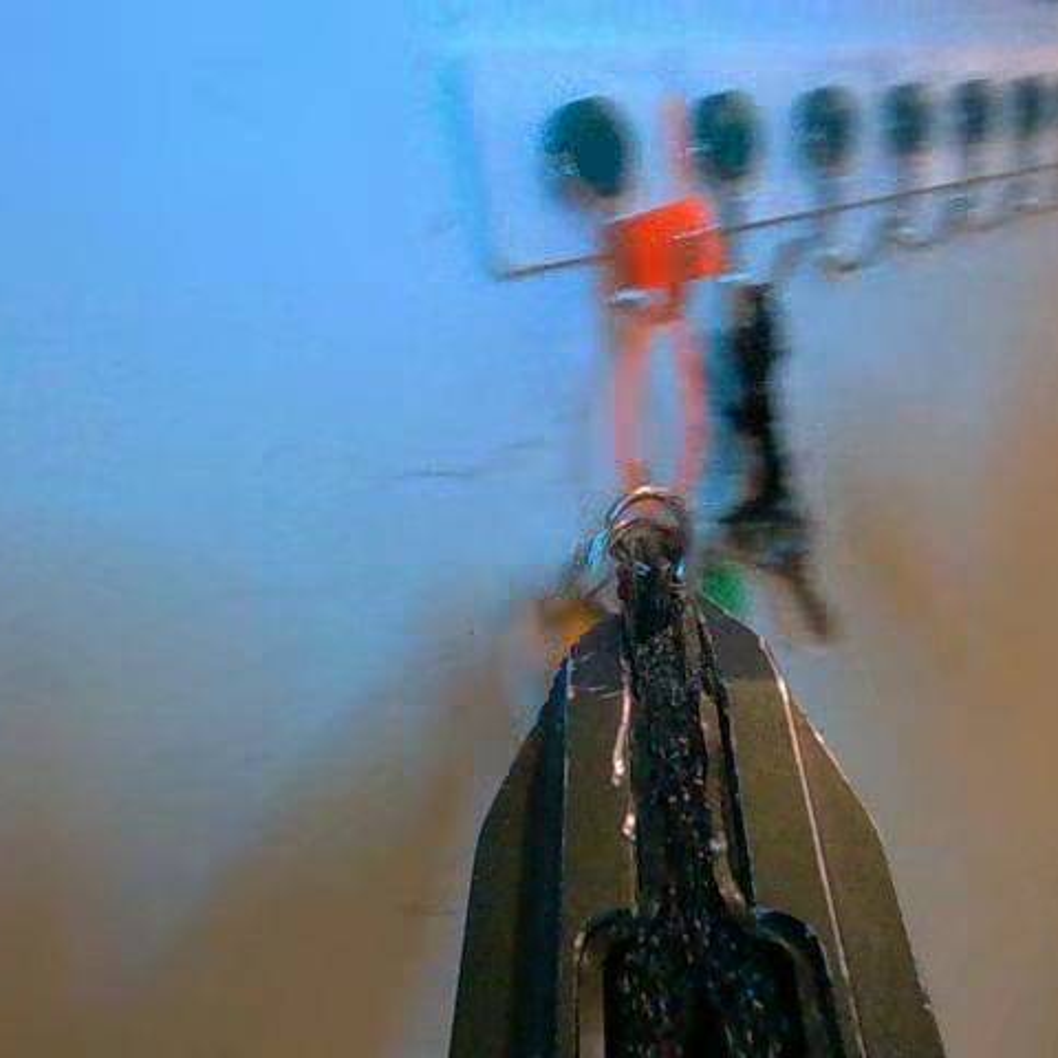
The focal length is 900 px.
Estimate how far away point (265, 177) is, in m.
0.115
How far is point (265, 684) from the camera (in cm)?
12.1
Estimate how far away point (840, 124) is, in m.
0.197
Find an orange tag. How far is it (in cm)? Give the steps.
Position in the image: (664, 247)
Opposite edges: (650, 211), (677, 288)
Apparent size = √((677 − 650)² + (288 − 211)²) = 82 px
Real size ≈ 1.5 cm
Distance from the camera = focal length × real size ÷ apparent size = 900 × 1.5 ÷ 82 = 16.5 cm
